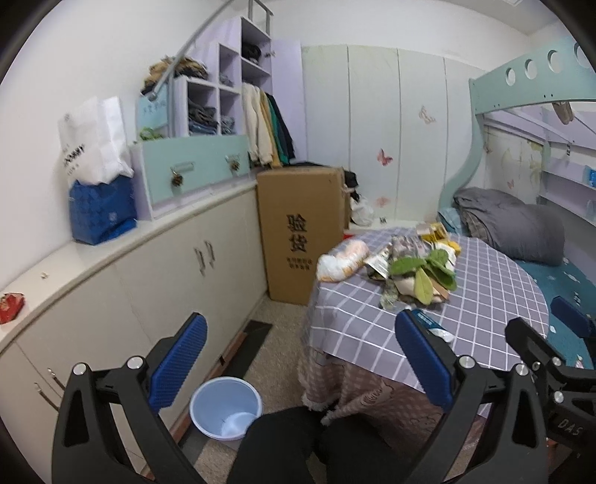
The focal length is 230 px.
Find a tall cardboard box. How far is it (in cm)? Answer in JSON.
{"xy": [301, 202], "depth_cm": 117.8}
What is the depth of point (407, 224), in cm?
162.4
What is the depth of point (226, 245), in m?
1.020
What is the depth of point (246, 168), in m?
1.262
